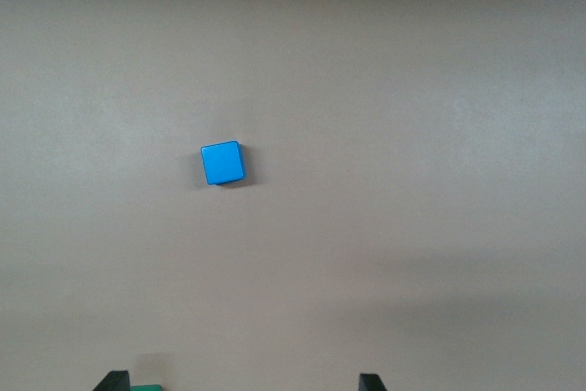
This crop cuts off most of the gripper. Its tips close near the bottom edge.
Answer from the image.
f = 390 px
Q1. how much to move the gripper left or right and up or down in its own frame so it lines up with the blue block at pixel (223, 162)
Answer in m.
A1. 0.051 m left; 0.122 m up

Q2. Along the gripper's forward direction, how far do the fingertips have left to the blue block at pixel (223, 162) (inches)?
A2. 14.0 in

